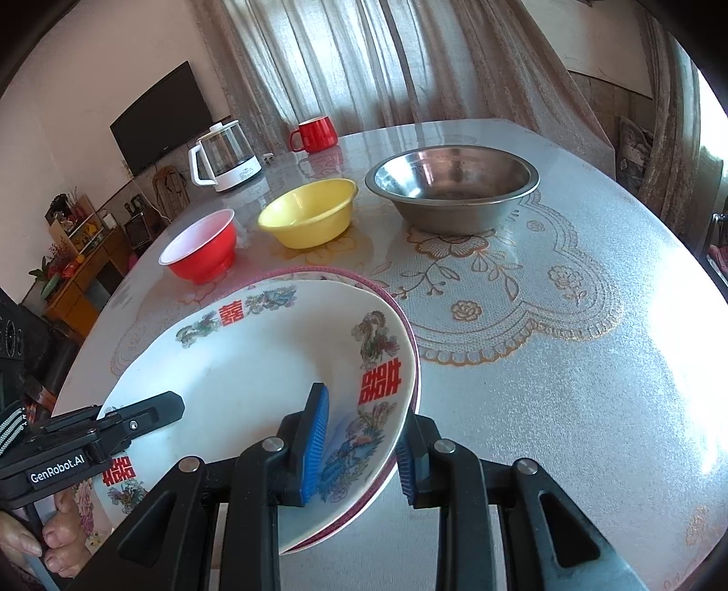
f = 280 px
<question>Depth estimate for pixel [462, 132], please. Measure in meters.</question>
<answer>Approximately 0.502 meters</answer>
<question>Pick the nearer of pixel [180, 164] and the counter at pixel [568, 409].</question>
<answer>The counter at pixel [568, 409]</answer>
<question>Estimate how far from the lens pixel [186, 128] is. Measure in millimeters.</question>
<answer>Approximately 1454 millimeters</answer>
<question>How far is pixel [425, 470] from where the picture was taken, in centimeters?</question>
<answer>Approximately 7.1 centimeters</answer>
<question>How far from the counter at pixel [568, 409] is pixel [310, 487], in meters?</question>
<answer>Approximately 0.144 meters</answer>
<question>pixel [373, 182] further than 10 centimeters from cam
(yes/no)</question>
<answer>Yes</answer>
